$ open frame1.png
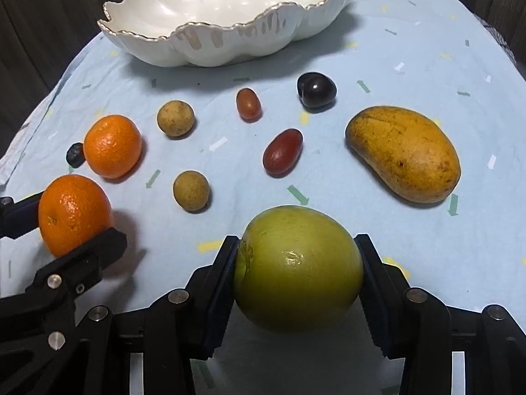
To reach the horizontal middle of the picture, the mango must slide left.
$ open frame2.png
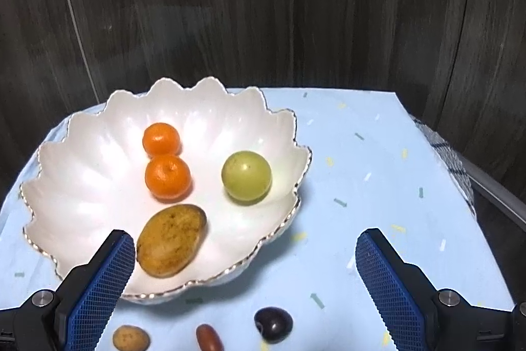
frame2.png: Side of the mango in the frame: left.
